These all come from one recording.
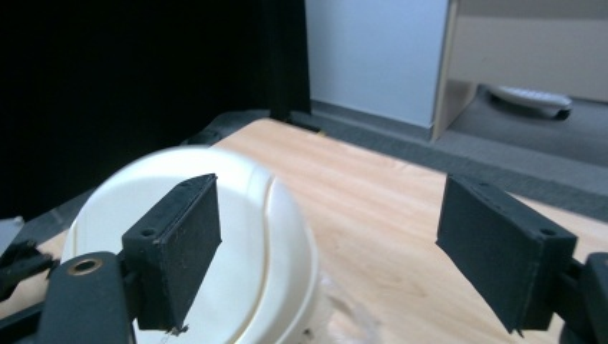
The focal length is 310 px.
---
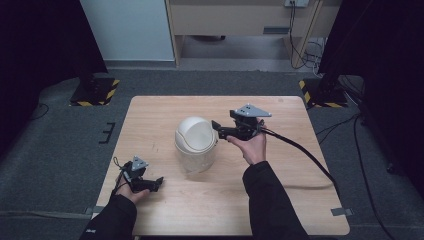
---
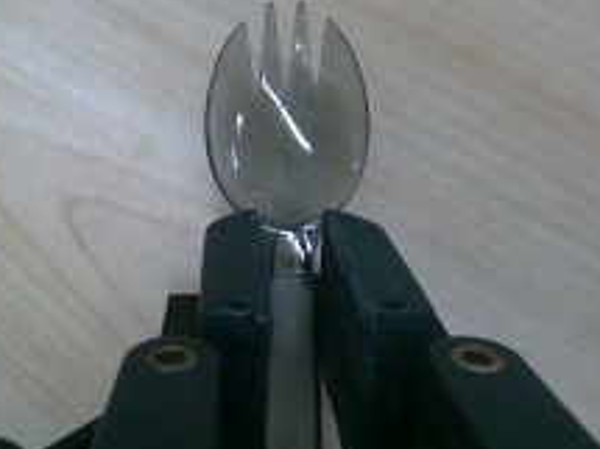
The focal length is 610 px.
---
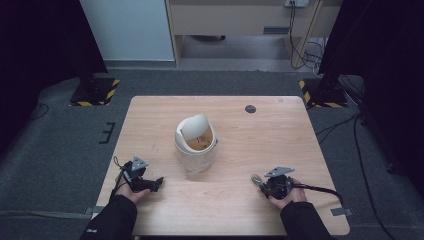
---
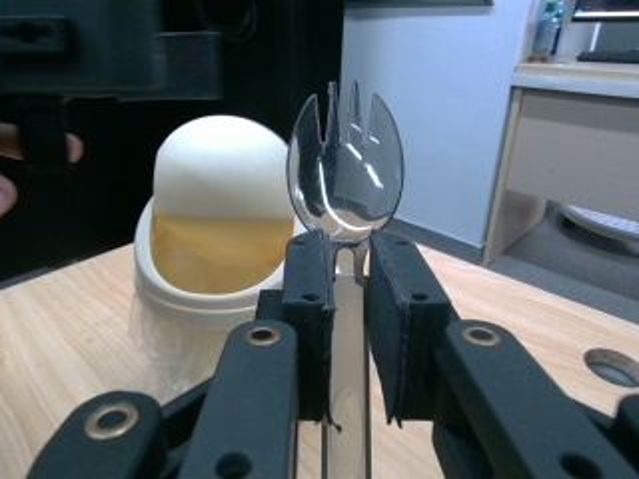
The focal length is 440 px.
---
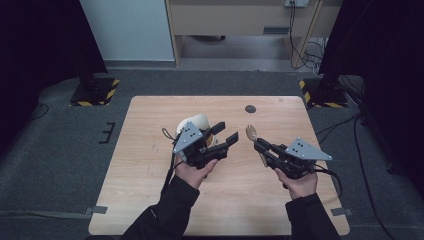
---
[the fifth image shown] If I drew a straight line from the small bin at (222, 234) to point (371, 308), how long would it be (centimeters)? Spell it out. Twenty centimetres
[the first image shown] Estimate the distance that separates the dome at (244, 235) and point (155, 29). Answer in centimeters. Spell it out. One hundred thirty-six centimetres
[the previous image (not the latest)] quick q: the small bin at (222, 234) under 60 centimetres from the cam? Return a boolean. True
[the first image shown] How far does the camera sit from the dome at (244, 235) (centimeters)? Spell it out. Fifteen centimetres
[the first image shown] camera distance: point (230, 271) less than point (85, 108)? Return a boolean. True
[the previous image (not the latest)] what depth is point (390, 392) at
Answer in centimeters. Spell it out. Eight centimetres
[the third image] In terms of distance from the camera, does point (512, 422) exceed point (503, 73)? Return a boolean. False
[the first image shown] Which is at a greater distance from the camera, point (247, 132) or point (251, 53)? Point (251, 53)
